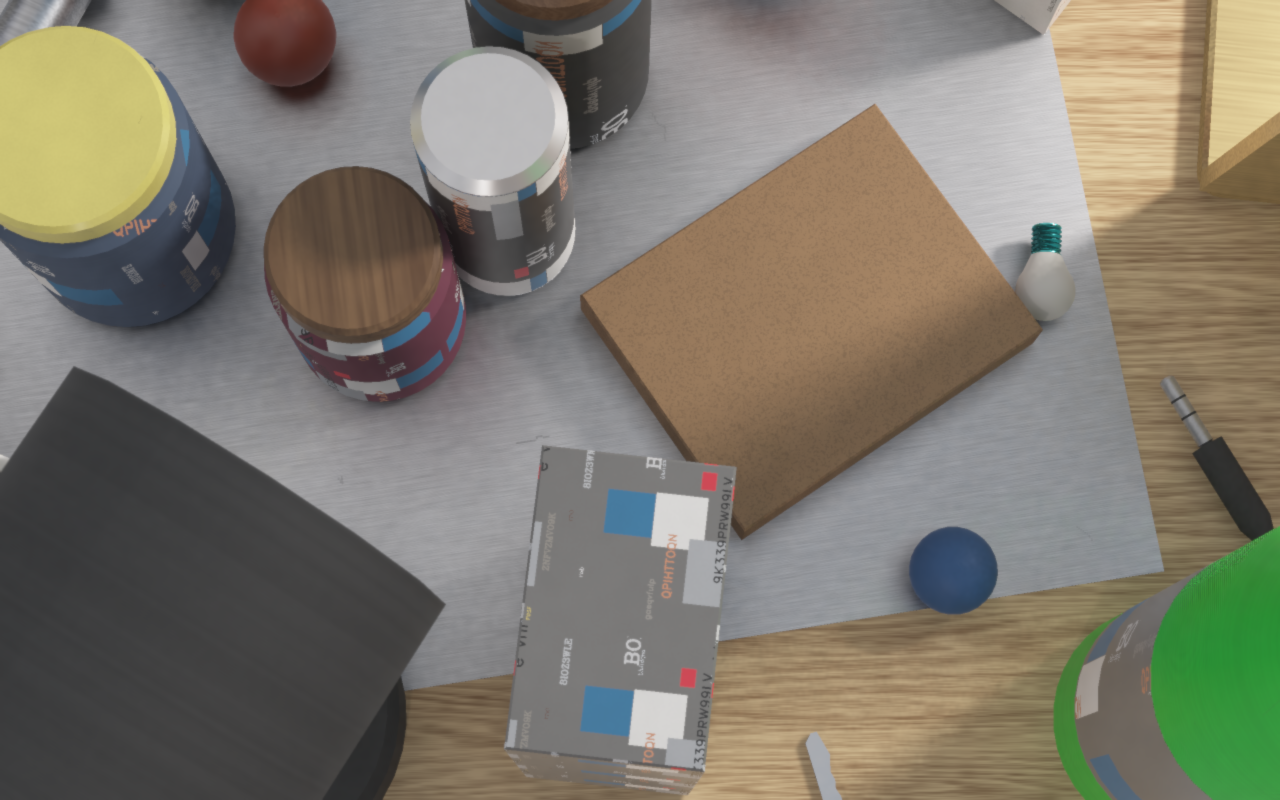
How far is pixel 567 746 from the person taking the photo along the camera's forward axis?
0.66 meters

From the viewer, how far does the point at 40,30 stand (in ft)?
2.47

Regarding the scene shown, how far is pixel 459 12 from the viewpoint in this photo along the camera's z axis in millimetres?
883

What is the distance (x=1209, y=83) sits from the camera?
86.9cm

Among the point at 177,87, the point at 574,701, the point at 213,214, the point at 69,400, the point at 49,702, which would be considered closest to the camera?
the point at 49,702

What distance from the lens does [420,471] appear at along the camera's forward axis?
2.762ft

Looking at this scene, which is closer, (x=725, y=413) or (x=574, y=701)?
(x=574, y=701)

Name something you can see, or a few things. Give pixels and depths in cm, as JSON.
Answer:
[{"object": "bulb", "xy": [1046, 276], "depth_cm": 83.8}, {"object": "can", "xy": [497, 167], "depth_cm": 72.8}]

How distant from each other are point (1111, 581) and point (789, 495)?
13.0cm

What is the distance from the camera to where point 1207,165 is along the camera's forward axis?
2.823ft

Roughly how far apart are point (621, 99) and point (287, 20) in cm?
13.2

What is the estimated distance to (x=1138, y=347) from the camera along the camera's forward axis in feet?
2.81

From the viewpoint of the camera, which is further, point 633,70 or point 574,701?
point 633,70

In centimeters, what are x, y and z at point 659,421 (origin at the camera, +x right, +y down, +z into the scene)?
(0.8, 0.8, 84.4)

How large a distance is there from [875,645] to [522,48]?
0.26 m

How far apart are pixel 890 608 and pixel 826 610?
0.02 meters

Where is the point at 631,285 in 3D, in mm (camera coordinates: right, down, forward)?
(-3, -44, 836)

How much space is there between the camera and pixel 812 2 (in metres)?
0.89
